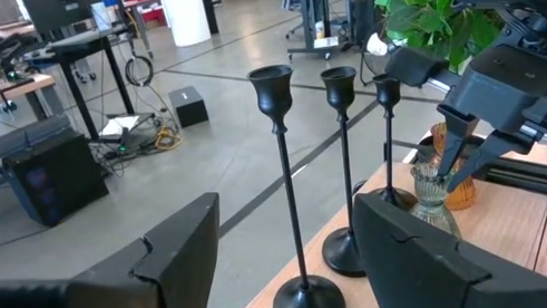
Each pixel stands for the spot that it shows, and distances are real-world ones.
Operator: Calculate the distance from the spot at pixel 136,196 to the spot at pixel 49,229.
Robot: About 0.571 m
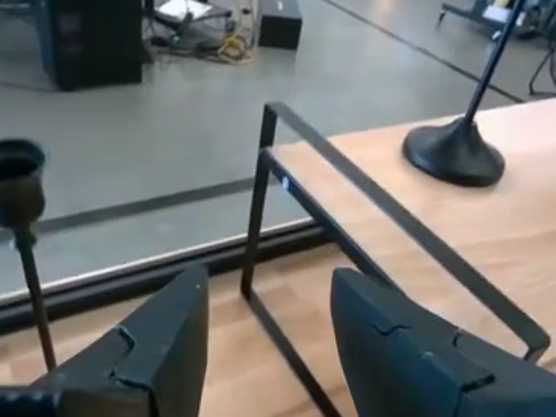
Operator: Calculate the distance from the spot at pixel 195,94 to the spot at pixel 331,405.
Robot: About 2.248 m
